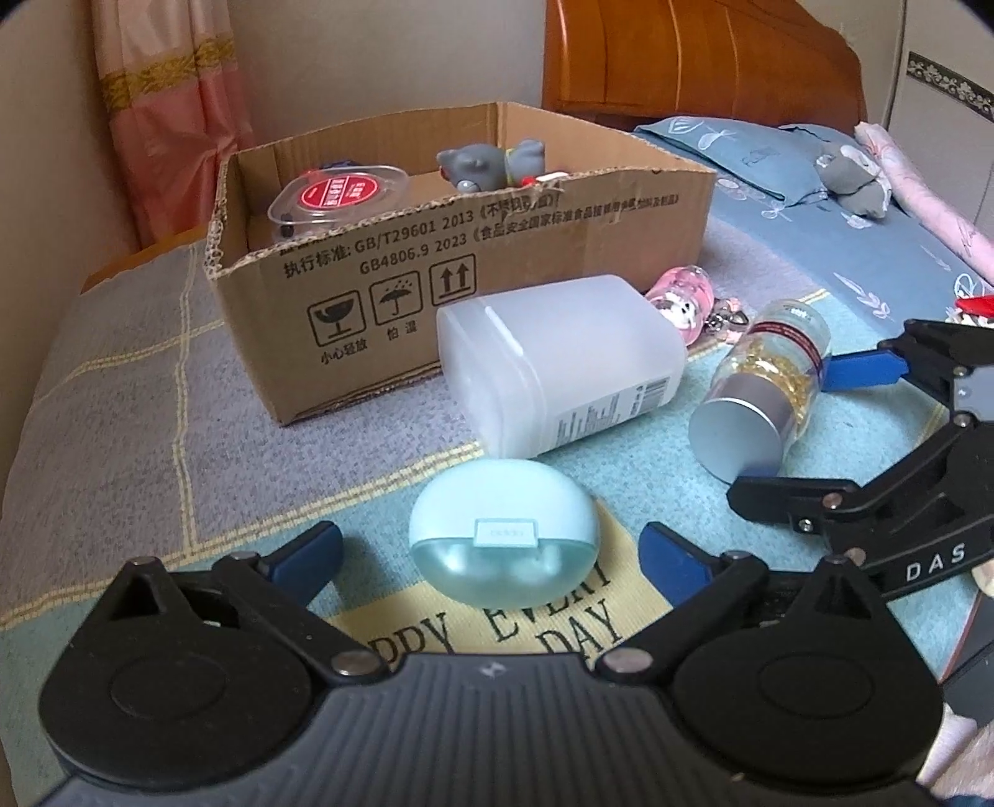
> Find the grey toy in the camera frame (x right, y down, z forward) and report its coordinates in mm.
(-8, -163, 270)
